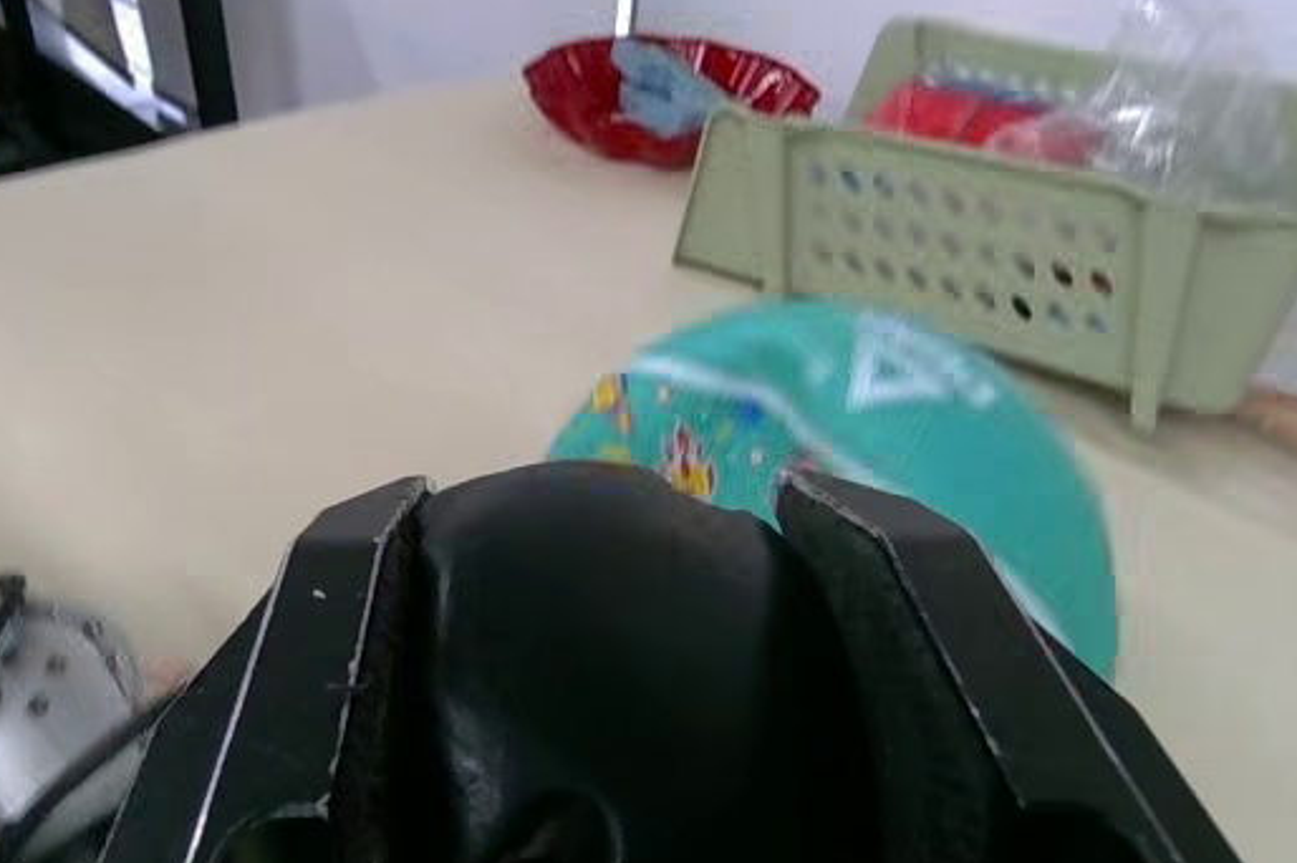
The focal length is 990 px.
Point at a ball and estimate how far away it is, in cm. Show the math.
Location: (851, 442)
Edge pixels: (639, 352), (1109, 541)
Size in the image = √((1109 − 639)² + (541 − 352)²) = 507 px
Actual size ≈ 13.8 cm
Distance from the camera = focal length × actual size / size in the image = 990 × 13.8 / 507 = 26.9 cm
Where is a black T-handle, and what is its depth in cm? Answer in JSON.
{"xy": [611, 733], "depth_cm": 6.8}
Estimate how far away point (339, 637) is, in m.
0.065
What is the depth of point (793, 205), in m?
0.544
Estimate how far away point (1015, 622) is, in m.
0.065
